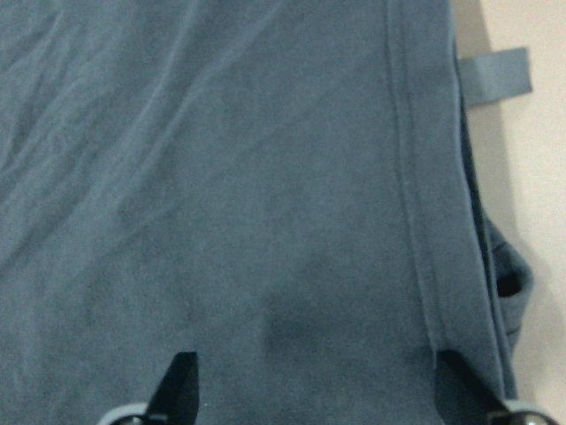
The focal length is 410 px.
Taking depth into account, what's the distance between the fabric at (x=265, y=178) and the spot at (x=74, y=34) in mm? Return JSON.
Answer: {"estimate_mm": 144}
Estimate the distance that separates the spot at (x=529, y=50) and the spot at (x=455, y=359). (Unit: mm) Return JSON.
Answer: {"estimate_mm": 114}
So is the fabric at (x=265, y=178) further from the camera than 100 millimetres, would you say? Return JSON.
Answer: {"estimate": true}
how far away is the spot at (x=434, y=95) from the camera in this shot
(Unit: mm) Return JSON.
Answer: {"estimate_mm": 150}
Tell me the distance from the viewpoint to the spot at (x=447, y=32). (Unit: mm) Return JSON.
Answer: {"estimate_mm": 149}
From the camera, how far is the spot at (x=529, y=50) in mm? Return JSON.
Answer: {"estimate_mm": 150}
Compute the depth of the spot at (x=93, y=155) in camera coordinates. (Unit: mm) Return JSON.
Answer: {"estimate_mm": 207}
